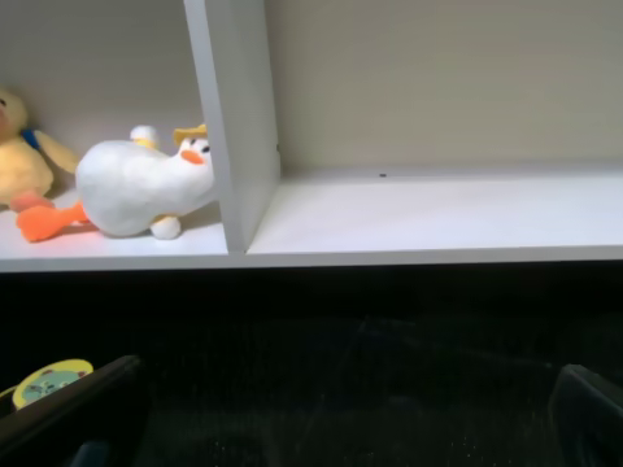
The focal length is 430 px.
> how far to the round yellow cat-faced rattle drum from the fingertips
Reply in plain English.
It's 32.2 cm.
